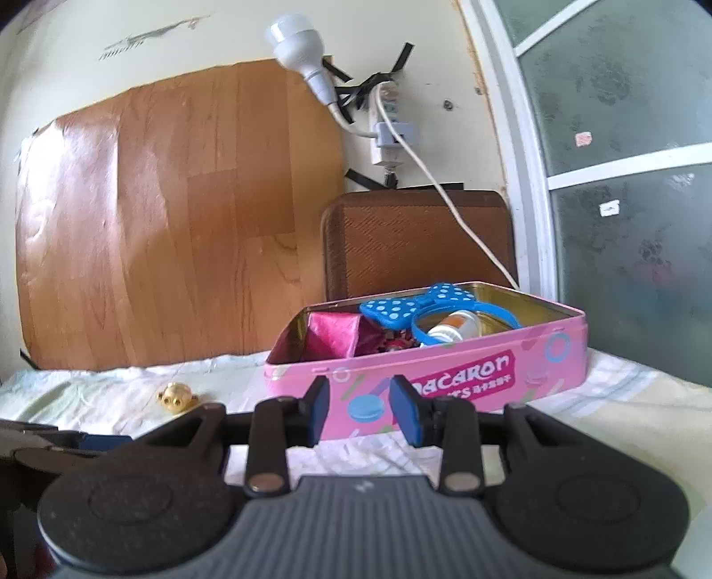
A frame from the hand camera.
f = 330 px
How far back from the lens is the surface at x=386, y=324 (centimeters)? Answer: 39.0
For this image, determine the depth of the surface at x=332, y=80. Measure in centimeters. Answer: 51.4
Find the brown woven board and give the pixel. Don't guess: give "none" if it isn't shown. Answer: x=418, y=241
